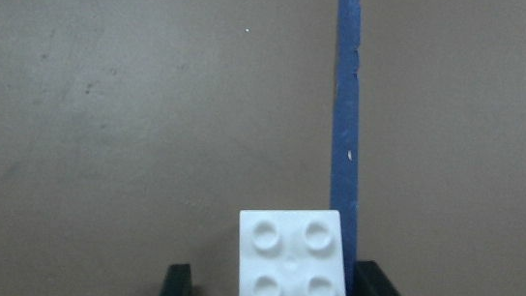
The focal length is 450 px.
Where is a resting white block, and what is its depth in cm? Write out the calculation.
Position in the image: (292, 279)
Edges: (240, 264), (342, 264)
Apparent span = 342 - 240 = 102 px
Physical span ≈ 3.1 cm
Distance from the camera = focal length * physical span / apparent span = 450 * 3.1 / 102 = 13.7 cm
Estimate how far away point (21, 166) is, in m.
0.171
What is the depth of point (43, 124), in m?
0.177
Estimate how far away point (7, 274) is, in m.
0.157
